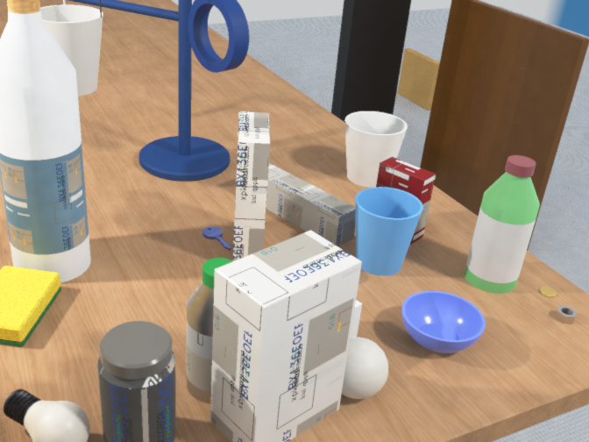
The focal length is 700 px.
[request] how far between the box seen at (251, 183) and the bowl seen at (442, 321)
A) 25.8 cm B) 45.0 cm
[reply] A) 25.8 cm
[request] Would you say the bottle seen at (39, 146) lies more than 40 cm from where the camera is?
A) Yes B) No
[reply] A) Yes
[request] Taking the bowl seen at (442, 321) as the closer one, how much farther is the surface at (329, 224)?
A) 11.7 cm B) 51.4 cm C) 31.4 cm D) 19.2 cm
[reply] A) 11.7 cm
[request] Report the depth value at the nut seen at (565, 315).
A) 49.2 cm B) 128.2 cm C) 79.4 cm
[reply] C) 79.4 cm
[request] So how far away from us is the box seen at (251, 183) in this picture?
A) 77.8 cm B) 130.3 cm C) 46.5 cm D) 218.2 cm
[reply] A) 77.8 cm
